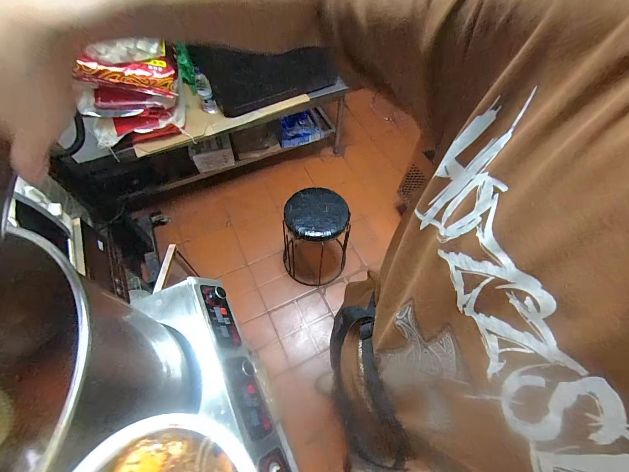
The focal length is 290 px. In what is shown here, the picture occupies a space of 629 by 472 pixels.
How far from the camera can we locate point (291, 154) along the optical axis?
190.6 centimetres

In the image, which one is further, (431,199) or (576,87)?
(431,199)

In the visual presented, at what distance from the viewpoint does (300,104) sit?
5.046ft

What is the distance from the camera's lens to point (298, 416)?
1.274 metres

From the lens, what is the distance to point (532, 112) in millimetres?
191

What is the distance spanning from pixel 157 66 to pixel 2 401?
1.173 meters

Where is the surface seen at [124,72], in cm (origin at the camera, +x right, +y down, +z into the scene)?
(-73.6, -63.5, 110.9)

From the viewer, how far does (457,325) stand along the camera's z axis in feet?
0.813

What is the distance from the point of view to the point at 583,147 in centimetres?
16.8

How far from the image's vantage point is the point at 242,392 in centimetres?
57.3

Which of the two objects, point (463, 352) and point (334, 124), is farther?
point (334, 124)

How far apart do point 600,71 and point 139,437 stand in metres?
0.424

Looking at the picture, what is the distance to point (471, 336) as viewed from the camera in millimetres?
236

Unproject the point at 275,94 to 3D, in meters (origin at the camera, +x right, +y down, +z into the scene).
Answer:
(-0.196, -0.714, 1.440)

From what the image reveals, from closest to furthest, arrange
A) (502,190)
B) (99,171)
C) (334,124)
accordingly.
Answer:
(502,190)
(99,171)
(334,124)

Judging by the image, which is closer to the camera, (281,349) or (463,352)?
(463,352)

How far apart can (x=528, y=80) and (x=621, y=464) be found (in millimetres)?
228

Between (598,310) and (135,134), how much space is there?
1.564 metres

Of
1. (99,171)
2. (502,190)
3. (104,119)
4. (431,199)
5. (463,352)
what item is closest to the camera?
(502,190)

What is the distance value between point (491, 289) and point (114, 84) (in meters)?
1.446

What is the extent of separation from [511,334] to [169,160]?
176.4 cm

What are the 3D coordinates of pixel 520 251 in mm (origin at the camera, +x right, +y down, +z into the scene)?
(138, 10, 191)

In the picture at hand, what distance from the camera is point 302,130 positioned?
1744 mm
